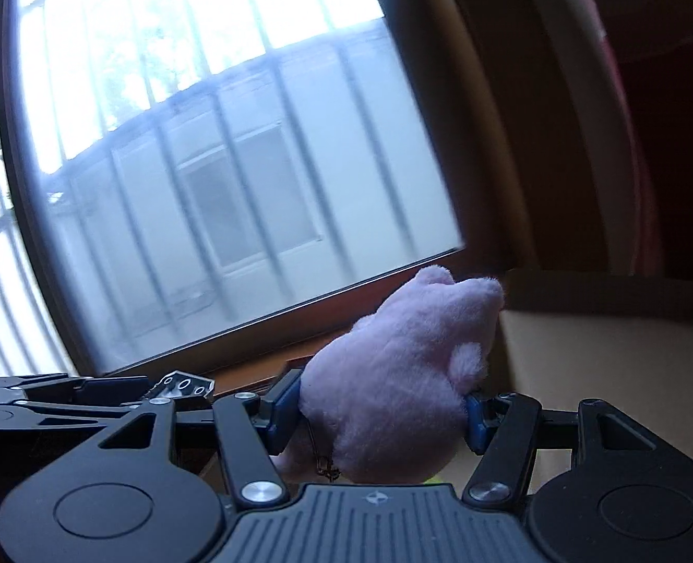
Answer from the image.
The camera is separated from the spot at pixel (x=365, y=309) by 536 millimeters.
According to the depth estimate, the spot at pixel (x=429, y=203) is 655 millimeters from the camera.
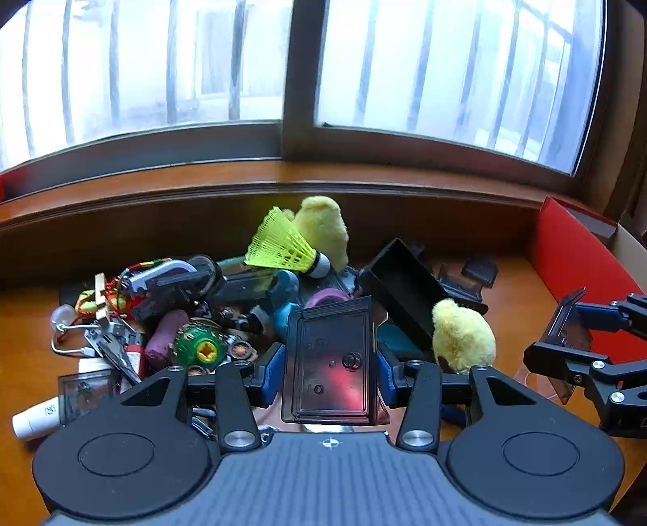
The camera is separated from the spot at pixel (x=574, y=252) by 340 millimeters.
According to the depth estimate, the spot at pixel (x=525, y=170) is 502 millimeters from the camera.
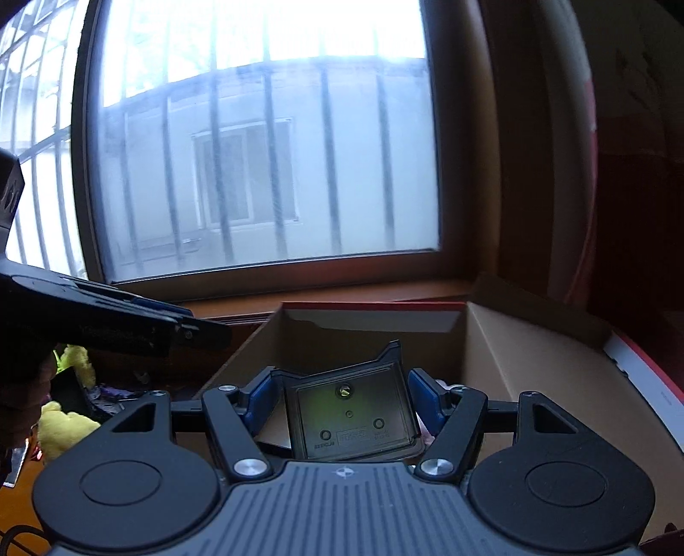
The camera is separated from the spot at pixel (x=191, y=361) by 437 millimeters.
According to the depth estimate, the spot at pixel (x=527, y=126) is 372 millimeters from the camera.
